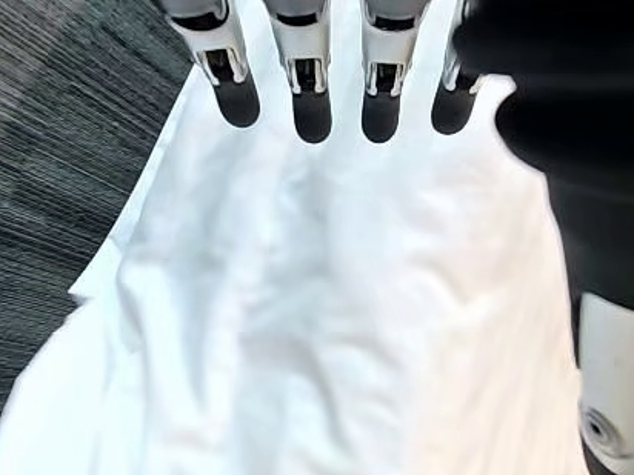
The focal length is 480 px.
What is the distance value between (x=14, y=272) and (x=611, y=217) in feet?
2.217

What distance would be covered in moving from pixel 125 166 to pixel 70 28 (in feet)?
0.557

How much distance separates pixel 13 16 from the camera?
0.564 m

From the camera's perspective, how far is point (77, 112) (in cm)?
62.5

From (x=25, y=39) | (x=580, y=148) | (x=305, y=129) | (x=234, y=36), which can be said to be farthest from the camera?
(x=25, y=39)

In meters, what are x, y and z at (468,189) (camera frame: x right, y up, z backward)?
(0.107, 0.034, -0.327)

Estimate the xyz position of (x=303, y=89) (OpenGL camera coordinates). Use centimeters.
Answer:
(-0.4, 5.1, -16.8)

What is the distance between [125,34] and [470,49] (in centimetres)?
67.8

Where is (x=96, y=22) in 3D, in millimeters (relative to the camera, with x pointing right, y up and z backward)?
(-261, 259, -619)

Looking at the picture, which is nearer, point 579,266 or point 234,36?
point 579,266

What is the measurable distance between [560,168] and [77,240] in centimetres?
67.9

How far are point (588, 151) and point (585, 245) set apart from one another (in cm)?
1.5

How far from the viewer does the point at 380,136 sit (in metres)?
0.184

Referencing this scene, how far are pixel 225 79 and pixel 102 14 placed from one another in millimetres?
565

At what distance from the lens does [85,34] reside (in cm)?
61.4

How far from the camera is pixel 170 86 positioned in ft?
2.274

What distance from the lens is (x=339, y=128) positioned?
1.108ft

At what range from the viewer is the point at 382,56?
148 millimetres

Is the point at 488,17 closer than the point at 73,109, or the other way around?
the point at 488,17

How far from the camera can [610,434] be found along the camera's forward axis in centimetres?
7.6

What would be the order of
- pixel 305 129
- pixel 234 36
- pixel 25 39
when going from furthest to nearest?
pixel 25 39 → pixel 305 129 → pixel 234 36

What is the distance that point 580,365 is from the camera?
7.8 cm
